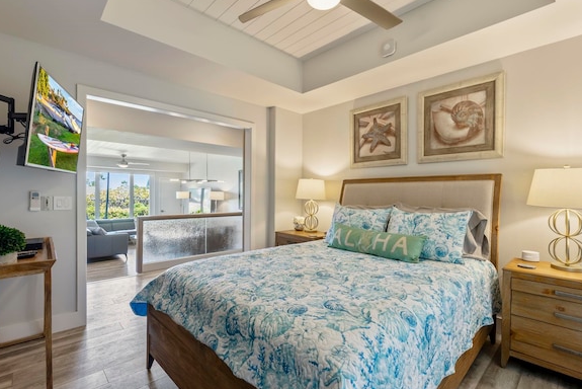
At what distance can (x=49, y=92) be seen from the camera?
2.06 meters

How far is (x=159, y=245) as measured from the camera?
4814mm

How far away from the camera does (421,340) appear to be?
1.21 meters

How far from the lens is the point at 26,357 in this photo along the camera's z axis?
7.16ft

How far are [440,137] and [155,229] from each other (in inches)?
173

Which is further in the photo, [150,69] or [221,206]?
[221,206]

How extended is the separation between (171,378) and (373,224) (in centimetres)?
198

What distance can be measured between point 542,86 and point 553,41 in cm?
35

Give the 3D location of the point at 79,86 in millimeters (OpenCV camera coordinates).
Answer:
(-1947, -989, 2682)

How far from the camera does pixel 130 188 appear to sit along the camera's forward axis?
373 inches

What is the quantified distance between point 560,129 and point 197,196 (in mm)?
8736

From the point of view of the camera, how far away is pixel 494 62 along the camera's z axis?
102 inches

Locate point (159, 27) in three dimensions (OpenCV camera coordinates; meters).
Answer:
(-1.11, -1.41, 2.46)

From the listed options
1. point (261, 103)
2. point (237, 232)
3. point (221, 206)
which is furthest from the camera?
point (221, 206)

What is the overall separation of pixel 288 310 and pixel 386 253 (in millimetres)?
1267

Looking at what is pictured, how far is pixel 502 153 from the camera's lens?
2.52 meters

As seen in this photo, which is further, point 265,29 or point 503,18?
point 265,29

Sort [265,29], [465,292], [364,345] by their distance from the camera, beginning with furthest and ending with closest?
[265,29]
[465,292]
[364,345]

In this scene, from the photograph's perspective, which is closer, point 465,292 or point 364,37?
point 465,292

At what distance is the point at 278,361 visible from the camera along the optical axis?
40.6 inches

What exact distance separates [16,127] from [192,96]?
1611mm

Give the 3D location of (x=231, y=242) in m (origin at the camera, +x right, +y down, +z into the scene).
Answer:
(-1.18, 0.96, 5.63)

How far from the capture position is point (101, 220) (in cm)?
770
